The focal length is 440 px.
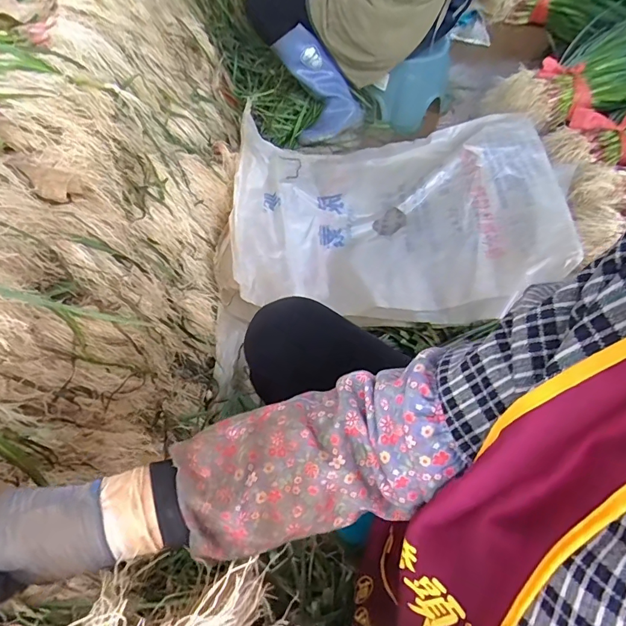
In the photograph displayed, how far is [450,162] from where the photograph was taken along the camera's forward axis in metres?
1.208

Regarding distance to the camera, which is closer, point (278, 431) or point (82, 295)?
point (278, 431)

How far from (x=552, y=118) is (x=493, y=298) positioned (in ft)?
2.297

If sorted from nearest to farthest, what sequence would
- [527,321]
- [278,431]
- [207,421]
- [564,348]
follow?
[564,348] < [527,321] < [278,431] < [207,421]

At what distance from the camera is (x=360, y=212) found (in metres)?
1.214

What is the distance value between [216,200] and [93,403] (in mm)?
595

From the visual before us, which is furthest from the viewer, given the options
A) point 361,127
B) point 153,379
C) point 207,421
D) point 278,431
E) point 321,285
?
point 361,127

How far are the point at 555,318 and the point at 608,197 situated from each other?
103.9 centimetres

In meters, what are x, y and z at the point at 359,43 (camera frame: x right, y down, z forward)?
(0.134, -0.775, 1.273)

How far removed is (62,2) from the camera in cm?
81.6

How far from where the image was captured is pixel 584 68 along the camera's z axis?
1328 millimetres

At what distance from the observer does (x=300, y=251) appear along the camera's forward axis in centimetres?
111.0

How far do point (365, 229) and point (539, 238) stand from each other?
1.376ft

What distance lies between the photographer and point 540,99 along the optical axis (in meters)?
1.335

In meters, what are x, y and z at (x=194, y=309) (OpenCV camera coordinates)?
(-0.234, -0.008, 0.871)

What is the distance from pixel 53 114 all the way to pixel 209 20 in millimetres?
1044

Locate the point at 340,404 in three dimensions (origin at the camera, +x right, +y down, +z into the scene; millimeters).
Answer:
(23, 74, 356)

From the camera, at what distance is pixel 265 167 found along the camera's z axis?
3.940 ft

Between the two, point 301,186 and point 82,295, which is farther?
point 301,186

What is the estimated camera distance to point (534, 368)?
0.242 metres

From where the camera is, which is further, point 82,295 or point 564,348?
point 82,295

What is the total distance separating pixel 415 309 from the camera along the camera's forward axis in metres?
1.040

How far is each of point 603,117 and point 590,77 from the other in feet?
0.613
